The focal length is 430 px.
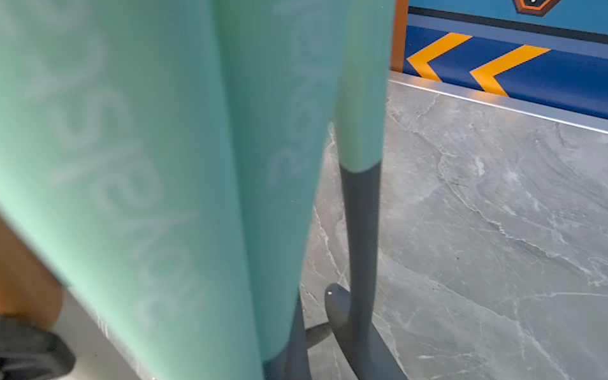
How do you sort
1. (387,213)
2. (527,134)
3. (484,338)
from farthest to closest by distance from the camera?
(527,134) > (387,213) > (484,338)

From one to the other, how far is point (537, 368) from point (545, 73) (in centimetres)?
33.4

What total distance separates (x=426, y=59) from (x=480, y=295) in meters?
0.327

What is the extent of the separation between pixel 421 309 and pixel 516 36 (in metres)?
0.332

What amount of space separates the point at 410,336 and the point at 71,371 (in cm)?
33.2

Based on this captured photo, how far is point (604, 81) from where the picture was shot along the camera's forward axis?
524mm

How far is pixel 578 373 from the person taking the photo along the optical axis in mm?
364

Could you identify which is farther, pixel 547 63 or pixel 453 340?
pixel 547 63

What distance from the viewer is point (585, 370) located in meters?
0.364

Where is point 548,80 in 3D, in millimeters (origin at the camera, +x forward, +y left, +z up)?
(551, -288, 125)

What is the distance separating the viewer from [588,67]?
0.522 metres

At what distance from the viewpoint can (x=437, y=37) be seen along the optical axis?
0.579m

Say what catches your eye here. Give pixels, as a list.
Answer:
- mint-handled utensil (78,90)

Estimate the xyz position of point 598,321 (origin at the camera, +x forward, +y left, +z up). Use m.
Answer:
(0.387, -0.233, -0.097)

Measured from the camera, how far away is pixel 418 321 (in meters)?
0.393

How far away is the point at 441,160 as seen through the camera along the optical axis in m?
0.504

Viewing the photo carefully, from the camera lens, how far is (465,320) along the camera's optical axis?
392mm

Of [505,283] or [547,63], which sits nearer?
[505,283]
